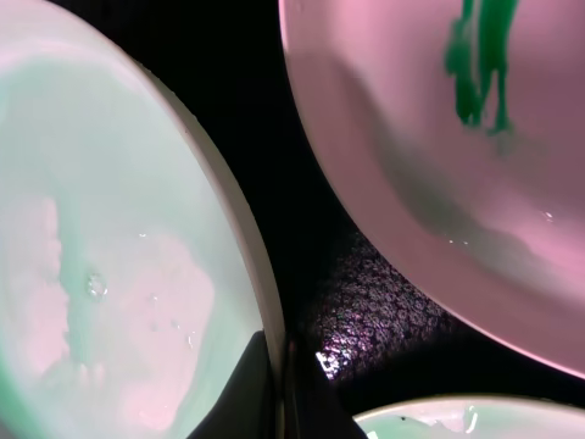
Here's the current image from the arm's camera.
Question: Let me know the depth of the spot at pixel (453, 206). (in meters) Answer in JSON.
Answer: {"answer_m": 0.116}

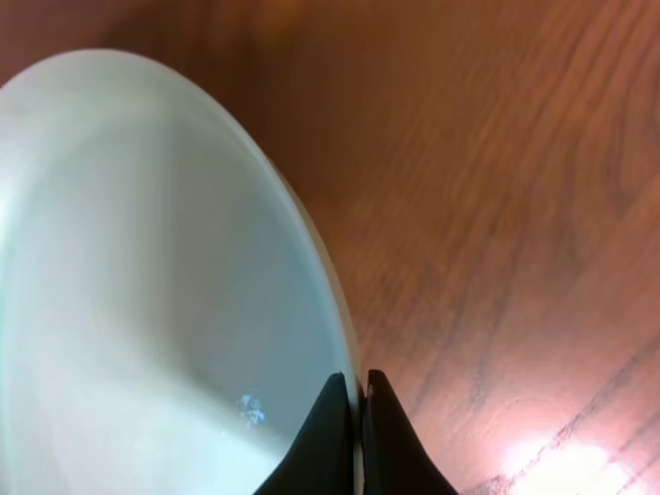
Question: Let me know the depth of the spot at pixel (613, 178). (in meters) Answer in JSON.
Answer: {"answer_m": 0.186}

